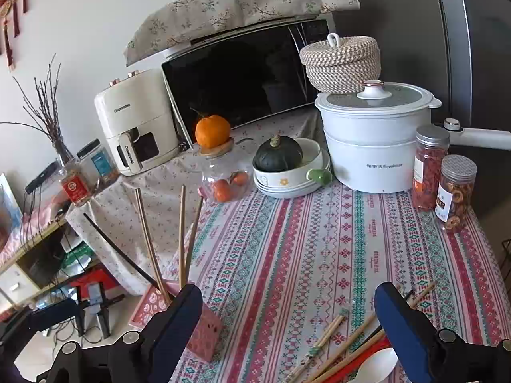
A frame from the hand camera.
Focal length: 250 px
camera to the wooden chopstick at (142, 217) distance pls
26.1 cm
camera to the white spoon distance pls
22.5 cm
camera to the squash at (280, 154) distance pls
47.5 cm
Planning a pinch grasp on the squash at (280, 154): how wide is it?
9.5 cm
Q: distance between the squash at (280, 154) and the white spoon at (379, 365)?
40.1 cm
